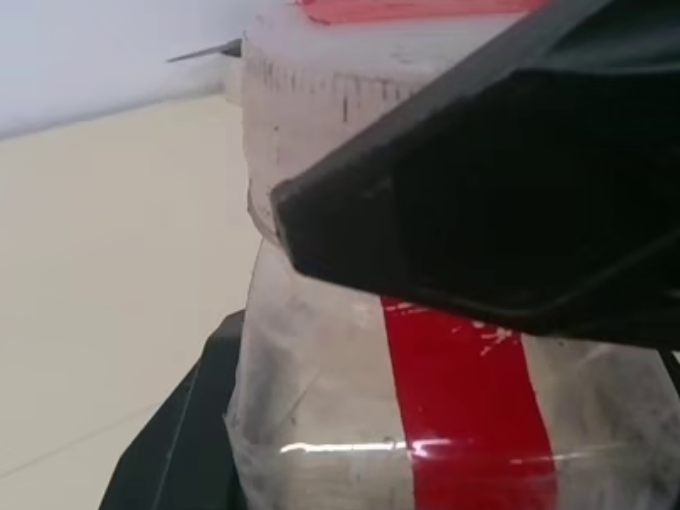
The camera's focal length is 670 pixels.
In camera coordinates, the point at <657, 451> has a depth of 58 millimetres.
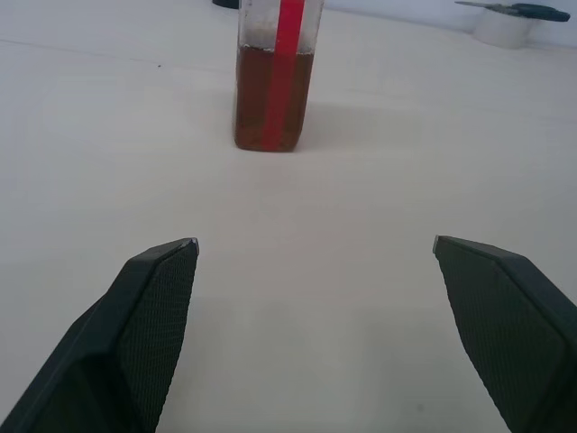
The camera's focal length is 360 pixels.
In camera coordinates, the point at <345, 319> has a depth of 128 millimetres.
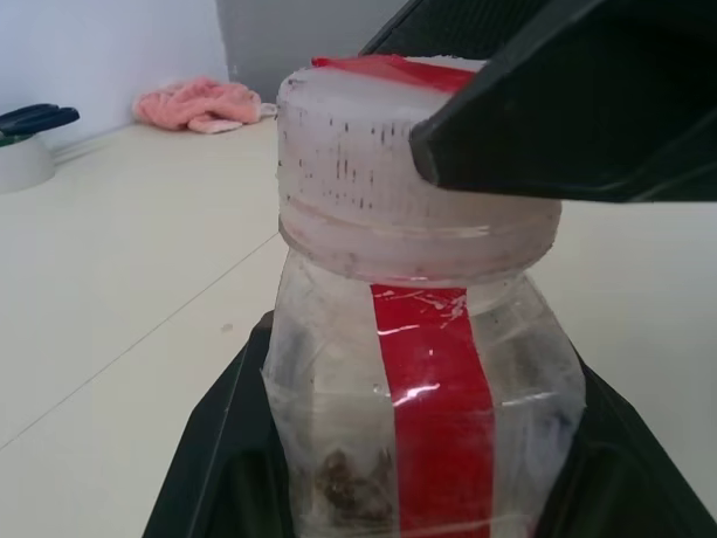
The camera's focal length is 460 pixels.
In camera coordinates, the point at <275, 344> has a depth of 67 millimetres.
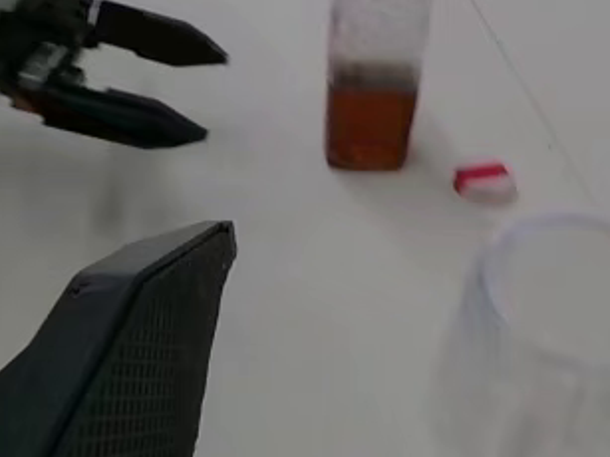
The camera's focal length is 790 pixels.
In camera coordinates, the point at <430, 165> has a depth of 510 millimetres.
